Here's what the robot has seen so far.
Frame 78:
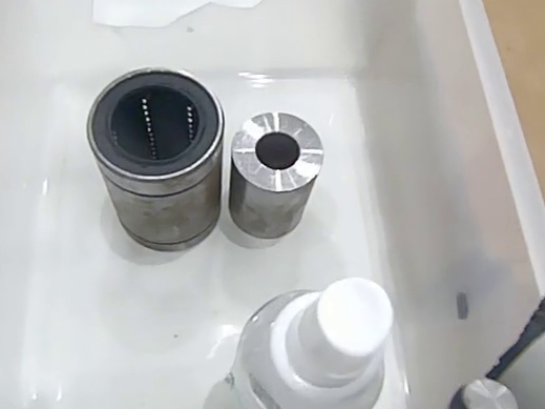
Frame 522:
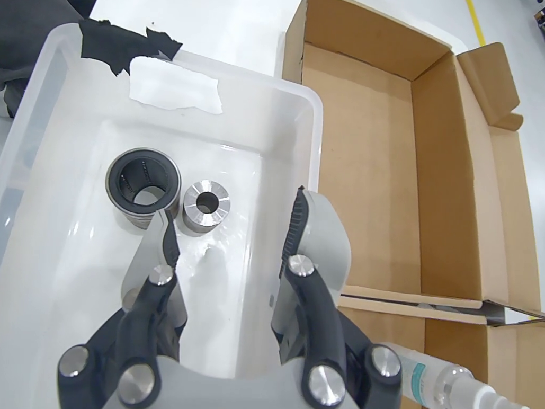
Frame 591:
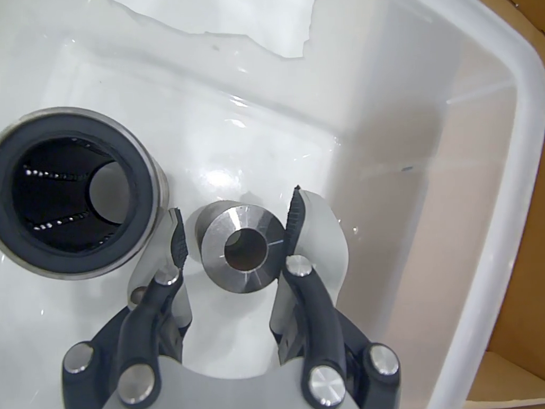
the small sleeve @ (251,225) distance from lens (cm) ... 10
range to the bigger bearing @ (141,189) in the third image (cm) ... 8
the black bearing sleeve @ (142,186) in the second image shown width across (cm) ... 5
